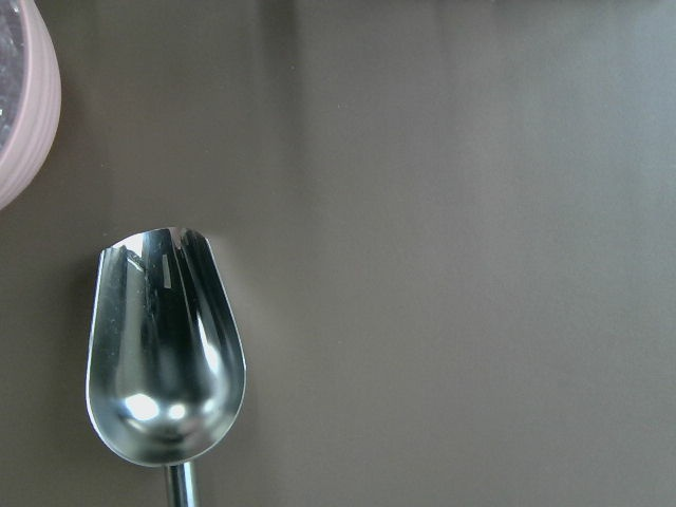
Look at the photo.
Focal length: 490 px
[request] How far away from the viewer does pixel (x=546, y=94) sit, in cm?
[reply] Roughly 34.2 cm.
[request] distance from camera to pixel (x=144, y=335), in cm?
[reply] Roughly 30.9 cm.
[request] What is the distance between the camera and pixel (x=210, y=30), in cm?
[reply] Roughly 33.3 cm.
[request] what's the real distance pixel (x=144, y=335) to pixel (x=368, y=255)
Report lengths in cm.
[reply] Roughly 15.5 cm.
